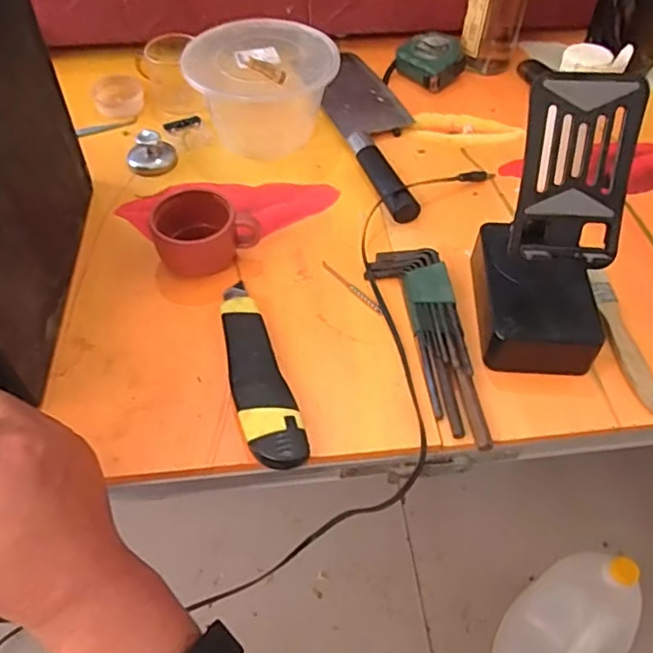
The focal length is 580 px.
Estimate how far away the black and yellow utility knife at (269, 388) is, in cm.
40.9
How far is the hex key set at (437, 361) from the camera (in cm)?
42.7
